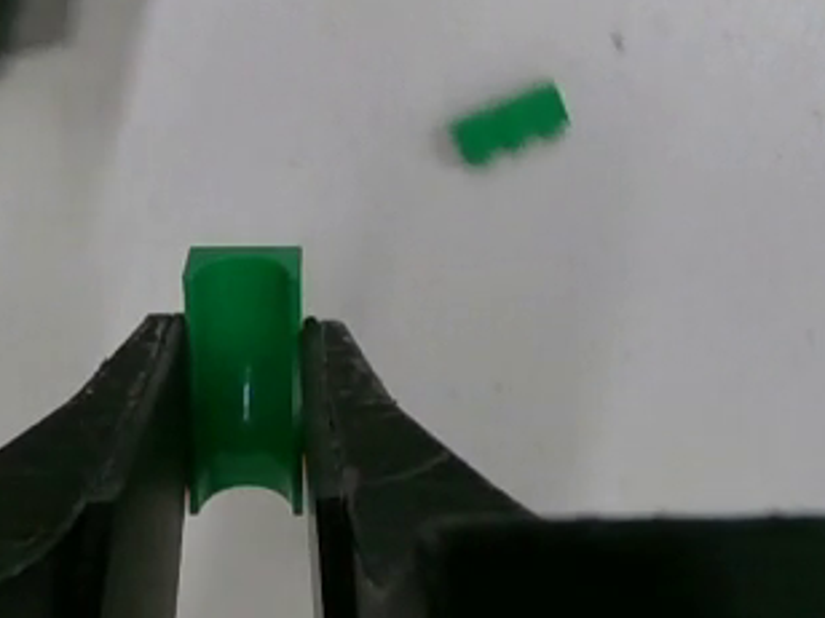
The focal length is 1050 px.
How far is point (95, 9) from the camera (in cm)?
22.6
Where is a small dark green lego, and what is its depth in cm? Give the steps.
Pixel: (529, 116)
Edge pixels: (457, 145), (564, 104)
Span in pixels = √((564 − 457)² + (145 − 104)²) = 115 px
Actual span ≈ 2.4 cm
Depth = focal length × actual span / span in pixels = 1050 × 2.4 / 115 = 21.9 cm
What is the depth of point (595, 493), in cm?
24.4
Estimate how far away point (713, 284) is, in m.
0.233
